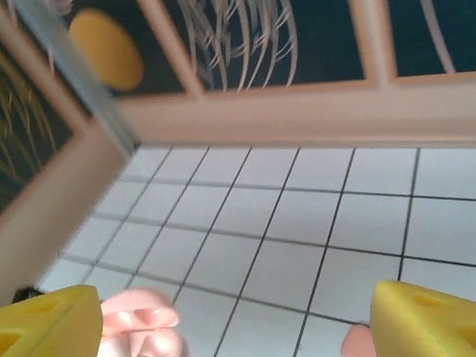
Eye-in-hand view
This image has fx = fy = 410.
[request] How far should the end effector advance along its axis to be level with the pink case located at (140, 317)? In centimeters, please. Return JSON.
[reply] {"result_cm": 7.8}
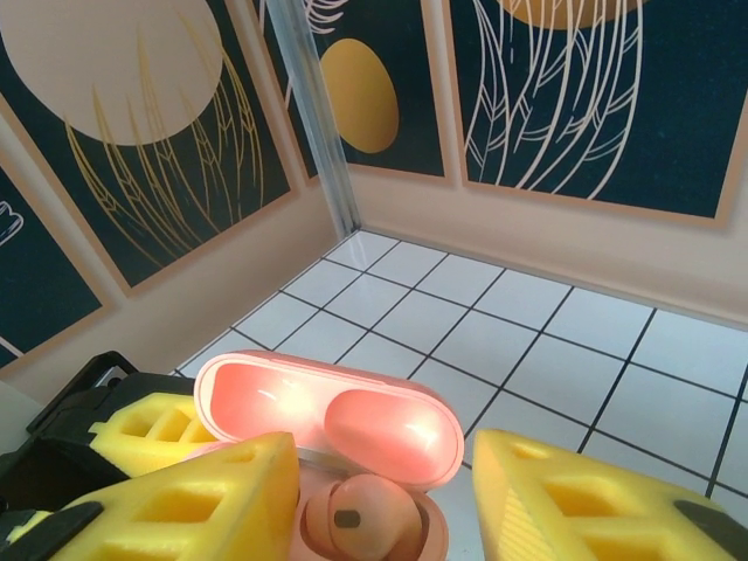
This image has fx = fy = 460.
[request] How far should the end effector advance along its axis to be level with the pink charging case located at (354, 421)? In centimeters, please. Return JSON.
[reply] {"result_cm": 0.6}
